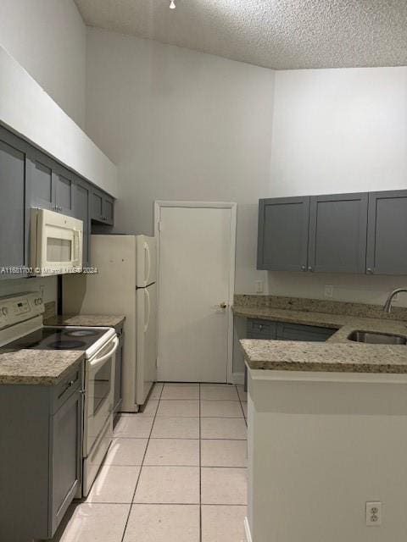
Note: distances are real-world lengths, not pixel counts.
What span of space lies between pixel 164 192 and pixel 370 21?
2.38 meters

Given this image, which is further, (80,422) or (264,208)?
(264,208)

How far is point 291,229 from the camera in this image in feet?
13.0

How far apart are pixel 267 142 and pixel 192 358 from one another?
248 centimetres

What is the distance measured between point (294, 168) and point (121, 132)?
1879mm

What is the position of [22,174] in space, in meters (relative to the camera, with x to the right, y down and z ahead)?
(-0.95, -0.51, 2.14)

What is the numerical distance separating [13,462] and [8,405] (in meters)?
0.27

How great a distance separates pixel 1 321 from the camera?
2355 millimetres

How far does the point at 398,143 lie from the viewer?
3705 millimetres

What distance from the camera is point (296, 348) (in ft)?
5.66

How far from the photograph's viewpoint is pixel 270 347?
1.73 m

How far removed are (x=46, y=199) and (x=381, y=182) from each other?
9.67 ft

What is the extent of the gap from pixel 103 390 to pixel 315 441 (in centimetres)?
161

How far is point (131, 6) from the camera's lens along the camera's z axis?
364cm

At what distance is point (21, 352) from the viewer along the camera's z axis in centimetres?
222

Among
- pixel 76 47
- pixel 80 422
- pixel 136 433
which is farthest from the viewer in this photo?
pixel 76 47

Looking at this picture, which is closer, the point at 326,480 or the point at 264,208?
the point at 326,480

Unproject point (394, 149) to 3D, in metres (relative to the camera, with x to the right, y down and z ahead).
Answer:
(1.75, -1.11, 3.72)

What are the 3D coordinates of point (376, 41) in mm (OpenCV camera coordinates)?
(1407, -1878, 3320)

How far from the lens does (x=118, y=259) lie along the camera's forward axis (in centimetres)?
360

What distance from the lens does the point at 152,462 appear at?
9.23 ft

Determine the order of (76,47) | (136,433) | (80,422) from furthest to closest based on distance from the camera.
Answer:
1. (76,47)
2. (136,433)
3. (80,422)

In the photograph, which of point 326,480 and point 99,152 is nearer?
point 326,480
